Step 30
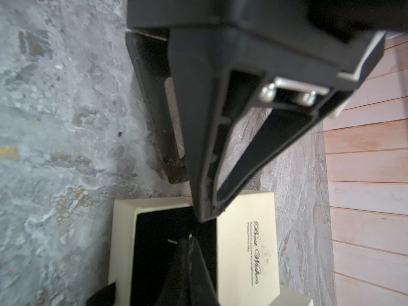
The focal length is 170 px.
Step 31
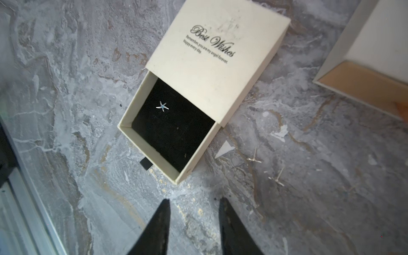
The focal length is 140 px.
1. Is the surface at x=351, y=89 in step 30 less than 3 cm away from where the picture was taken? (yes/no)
No
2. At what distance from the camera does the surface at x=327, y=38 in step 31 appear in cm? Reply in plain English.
Around 11.9 cm.
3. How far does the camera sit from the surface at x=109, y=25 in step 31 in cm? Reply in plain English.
Looks like 18.6 cm.
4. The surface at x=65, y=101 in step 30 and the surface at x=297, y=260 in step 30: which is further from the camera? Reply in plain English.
The surface at x=297, y=260 in step 30 is the farther one.
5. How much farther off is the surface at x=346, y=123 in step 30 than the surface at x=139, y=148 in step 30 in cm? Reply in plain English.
39.1 cm more distance.
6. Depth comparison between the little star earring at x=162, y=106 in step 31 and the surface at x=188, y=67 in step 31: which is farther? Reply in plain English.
The little star earring at x=162, y=106 in step 31 is farther.
